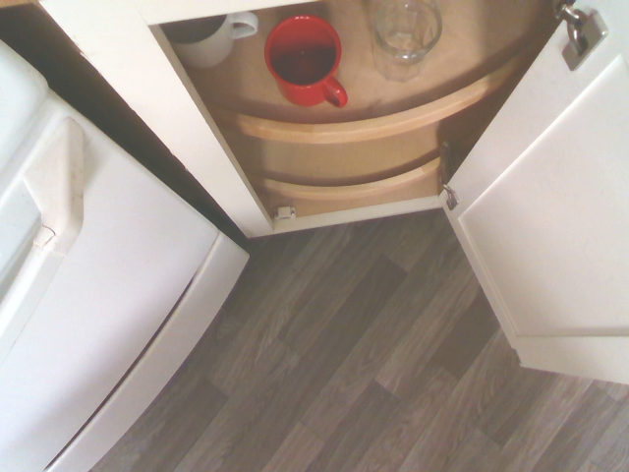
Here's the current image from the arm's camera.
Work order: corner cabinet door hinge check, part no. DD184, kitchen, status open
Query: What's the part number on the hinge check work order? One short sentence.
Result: The part number is DD184.
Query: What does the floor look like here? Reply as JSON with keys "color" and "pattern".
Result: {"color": "grey-brown", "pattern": "wood-look planks"}
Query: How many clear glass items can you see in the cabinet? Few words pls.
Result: Just one
Query: Work out how far the spot at column 550, row 408 is from the camera's viewpoint. Report lengths in cm. Reply in plain English.
Result: From where the picture was taken, the spot at column 550, row 408 is about 118.0 centimetres away.
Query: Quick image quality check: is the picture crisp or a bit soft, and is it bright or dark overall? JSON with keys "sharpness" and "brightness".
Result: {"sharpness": "a bit soft", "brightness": "bright"}
